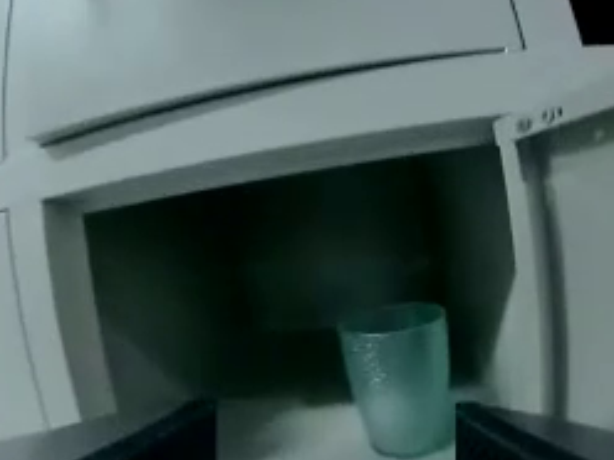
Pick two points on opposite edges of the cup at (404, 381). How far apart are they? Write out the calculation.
Real span ~ 6.7 cm
Edges: (351, 389), (449, 375)
Span in the image = sqrt((449 - 351)**2 + (389 - 375)**2) = 99 px
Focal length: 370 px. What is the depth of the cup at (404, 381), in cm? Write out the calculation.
Distance = focal length * real span / span in the image = 370 * 6.7 / 99 = 25.0 cm
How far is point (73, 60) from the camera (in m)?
0.165
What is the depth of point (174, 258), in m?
0.344
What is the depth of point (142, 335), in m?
0.272
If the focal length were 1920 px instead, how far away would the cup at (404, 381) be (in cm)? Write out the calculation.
Distance = focal length * real span / span in the image = 1920 * 6.7 / 99 = 129.9 cm
